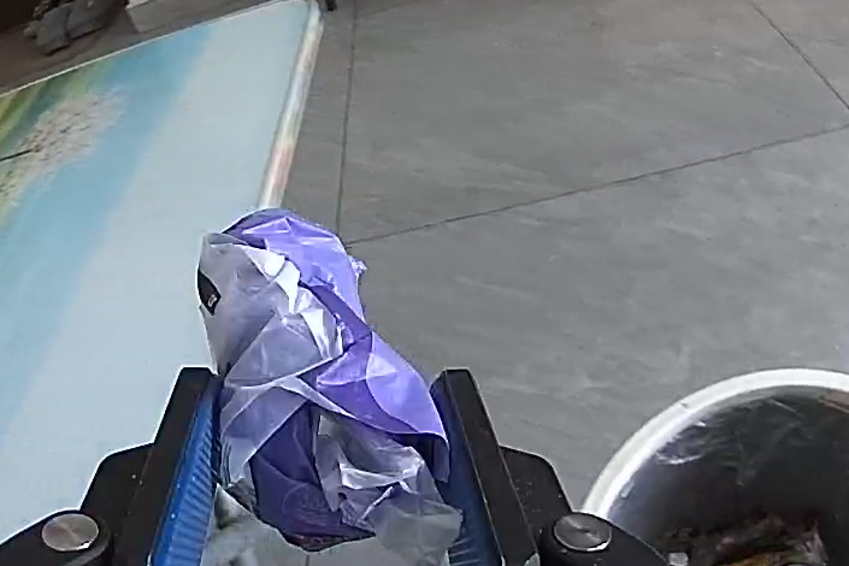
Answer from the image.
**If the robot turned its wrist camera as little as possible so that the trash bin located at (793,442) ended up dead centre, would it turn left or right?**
right

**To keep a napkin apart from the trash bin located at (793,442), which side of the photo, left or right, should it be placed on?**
left

